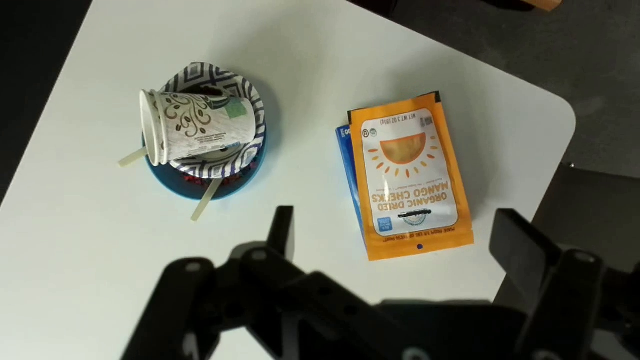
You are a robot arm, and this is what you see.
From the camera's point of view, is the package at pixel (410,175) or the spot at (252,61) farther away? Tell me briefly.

The spot at (252,61) is more distant.

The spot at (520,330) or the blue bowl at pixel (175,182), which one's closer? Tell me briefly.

The spot at (520,330).

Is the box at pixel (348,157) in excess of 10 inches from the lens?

yes

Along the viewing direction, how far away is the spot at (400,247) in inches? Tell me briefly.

I'd estimate 20.2 inches.

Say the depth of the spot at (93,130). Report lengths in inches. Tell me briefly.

The camera is 22.8 inches from the spot at (93,130).

